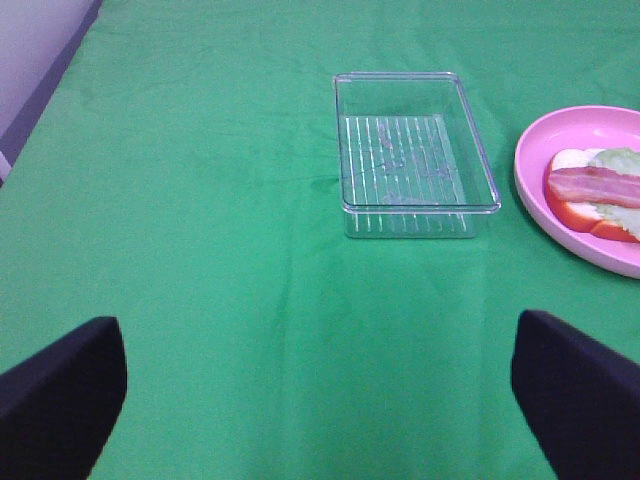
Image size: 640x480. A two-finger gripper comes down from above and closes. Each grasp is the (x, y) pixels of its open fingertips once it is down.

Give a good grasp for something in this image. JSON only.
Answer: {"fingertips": [[441, 157], [495, 161]]}

